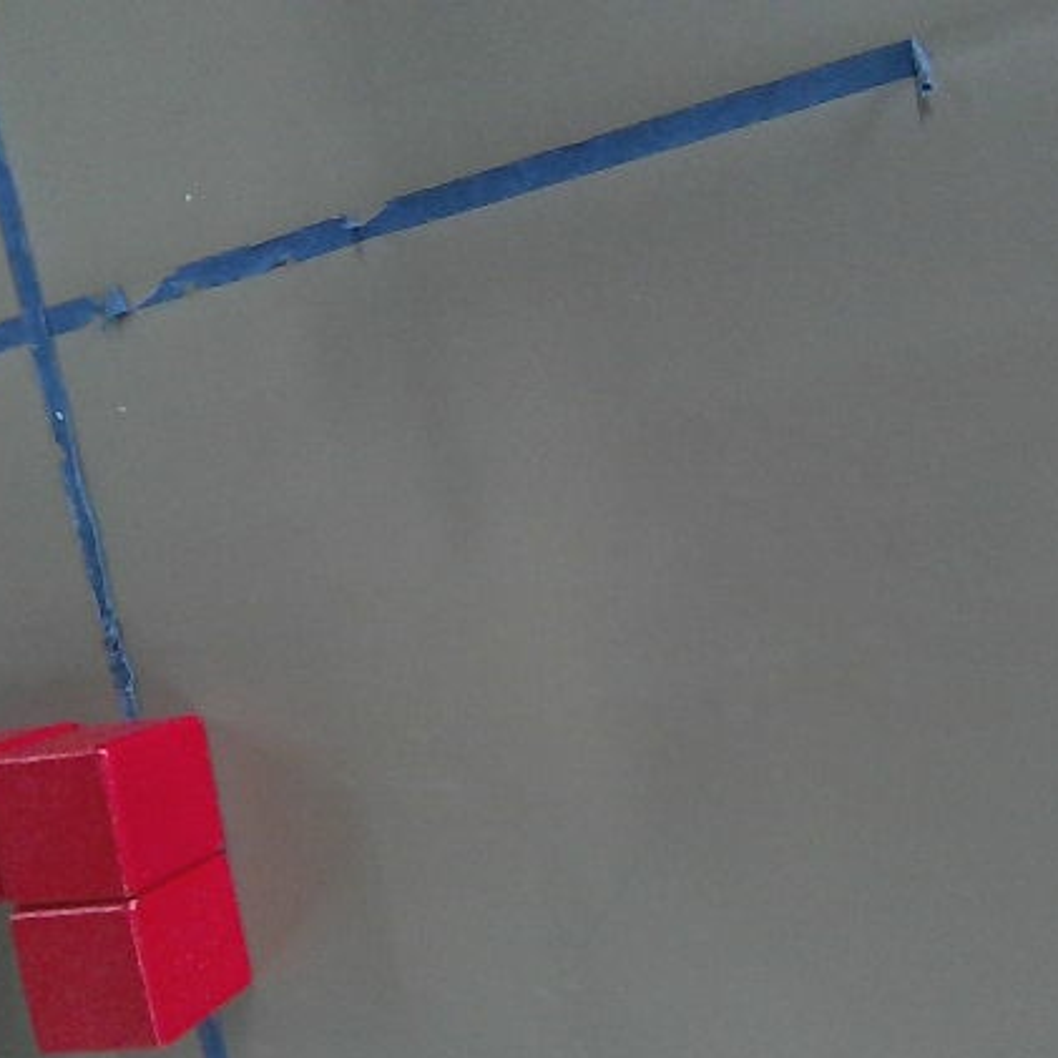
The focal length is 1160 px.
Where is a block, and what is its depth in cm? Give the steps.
Position in the image: (121, 973)
Endpoints: (118, 902), (157, 1043)
Apparent size = sqrt((157 - 118)^2 + (1043 - 902)^2) = 146 px
True size ≈ 4.6 cm
Depth = focal length * true size / apparent size = 1160 * 4.6 / 146 = 36.5 cm
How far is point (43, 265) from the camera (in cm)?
40.0
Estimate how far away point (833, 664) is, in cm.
35.2
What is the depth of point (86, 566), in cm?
41.0
